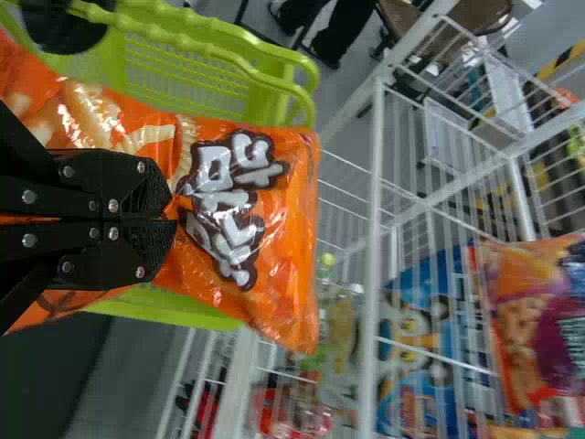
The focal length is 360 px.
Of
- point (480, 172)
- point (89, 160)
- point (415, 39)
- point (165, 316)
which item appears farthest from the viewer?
point (480, 172)

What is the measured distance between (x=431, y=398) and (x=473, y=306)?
118mm

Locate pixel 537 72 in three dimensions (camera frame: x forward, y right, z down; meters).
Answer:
(2.070, 1.400, -0.842)

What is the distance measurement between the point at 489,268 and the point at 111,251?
0.382 m

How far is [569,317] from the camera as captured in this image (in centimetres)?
31.7

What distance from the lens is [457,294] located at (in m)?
0.452

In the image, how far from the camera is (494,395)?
0.357 m

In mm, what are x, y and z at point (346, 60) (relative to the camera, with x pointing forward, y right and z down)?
(2211, 310, -967)

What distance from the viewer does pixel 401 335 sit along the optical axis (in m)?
0.471

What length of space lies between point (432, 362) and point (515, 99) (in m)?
1.945

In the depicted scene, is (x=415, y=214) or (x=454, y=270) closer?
(x=454, y=270)

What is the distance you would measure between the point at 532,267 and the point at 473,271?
0.060 metres

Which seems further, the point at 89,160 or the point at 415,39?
the point at 415,39

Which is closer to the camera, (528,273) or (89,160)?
(89,160)

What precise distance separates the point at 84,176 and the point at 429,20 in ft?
1.382

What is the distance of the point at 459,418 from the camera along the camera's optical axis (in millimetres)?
371

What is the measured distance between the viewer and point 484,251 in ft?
1.328

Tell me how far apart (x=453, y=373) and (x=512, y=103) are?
1.891 metres

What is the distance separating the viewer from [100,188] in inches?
4.97

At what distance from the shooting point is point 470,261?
412mm

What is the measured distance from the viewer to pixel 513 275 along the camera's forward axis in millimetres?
367

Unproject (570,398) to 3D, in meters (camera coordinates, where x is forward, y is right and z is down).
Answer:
(0.300, 0.230, 0.152)

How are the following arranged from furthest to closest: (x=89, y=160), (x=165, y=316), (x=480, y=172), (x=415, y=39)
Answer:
(x=480, y=172) → (x=415, y=39) → (x=165, y=316) → (x=89, y=160)
